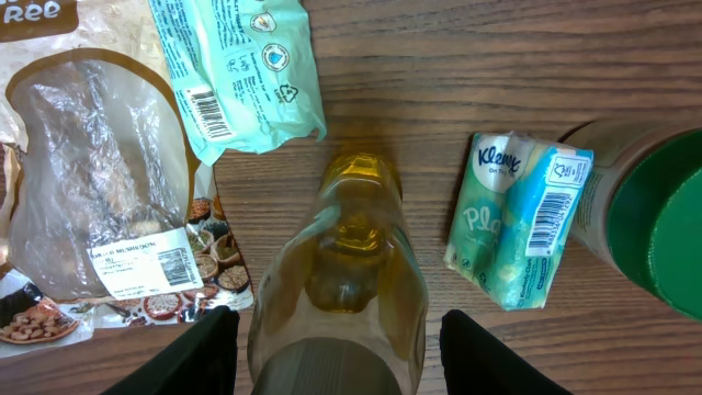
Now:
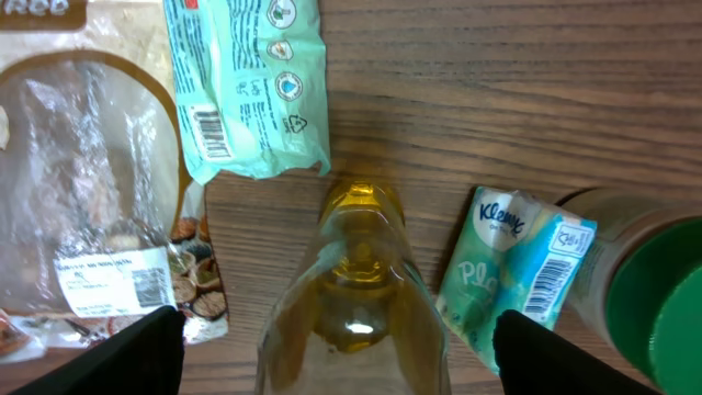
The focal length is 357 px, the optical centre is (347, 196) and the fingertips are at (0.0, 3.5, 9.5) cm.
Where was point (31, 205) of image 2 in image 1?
[57, 200]
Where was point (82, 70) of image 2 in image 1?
[83, 69]
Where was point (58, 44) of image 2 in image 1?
[57, 46]
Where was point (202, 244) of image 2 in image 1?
[218, 221]
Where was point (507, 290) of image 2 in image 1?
[509, 228]
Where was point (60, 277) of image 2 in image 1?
[95, 264]
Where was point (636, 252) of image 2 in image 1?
[632, 173]
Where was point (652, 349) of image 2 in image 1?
[651, 263]
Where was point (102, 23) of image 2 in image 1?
[93, 21]
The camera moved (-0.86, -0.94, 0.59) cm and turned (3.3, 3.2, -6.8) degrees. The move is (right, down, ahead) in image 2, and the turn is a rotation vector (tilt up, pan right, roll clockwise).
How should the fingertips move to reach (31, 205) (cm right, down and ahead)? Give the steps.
Same point in image 1: (57, 200)
Lens distortion: small
Corrected for the turn = (57, 200) rotated by (-3.3, -3.2, 6.8) degrees = (23, 184)
Parallax in y = 184 - 205 = -21 px
Pixels from centre = 184 - 196 = -12 px
Depth = (focal length * move down - pixels from centre * move ahead) / parallax = (357 * (-0.94) - (-12) * 0.59) / (-21) = (-335.58 - (-7.08)) / (-21) = -328.5 / (-21) = 15.6 cm
Right of the camera ≈ -14.0 cm
Down from the camera ≈ 0.4 cm
From the fingertips = (right, down, depth) - fingertips = (-14.0, 0.4, 15.6) - (0.0, 3.5, 9.5) = (-14.0, -3.1, 6.1) cm
Would closing now pinch that exact spot? no
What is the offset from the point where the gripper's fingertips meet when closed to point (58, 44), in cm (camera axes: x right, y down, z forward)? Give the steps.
Same point in image 1: (57, 46)
Lens distortion: small
Corrected for the turn = (57, 46) rotated by (-3.3, -3.2, 6.8) degrees = (50, 28)
Parallax in y = 28 - 44 = -16 px
Pixels from centre = 28 - 196 = -168 px
Depth = (focal length * move down - pixels from centre * move ahead) / parallax = (357 * (-0.94) - (-168) * 0.59) / (-16) = (-335.58 - (-99.12)) / (-16) = -236.46 / (-16) = 14.8 cm
Right of the camera ≈ -12.2 cm
Down from the camera ≈ -6.4 cm
From the fingertips = (right, down, depth) - fingertips = (-12.2, -6.4, 14.8) - (0.0, 3.5, 9.5) = (-12.2, -9.9, 5.3) cm
Would closing now pinch that exact spot? no
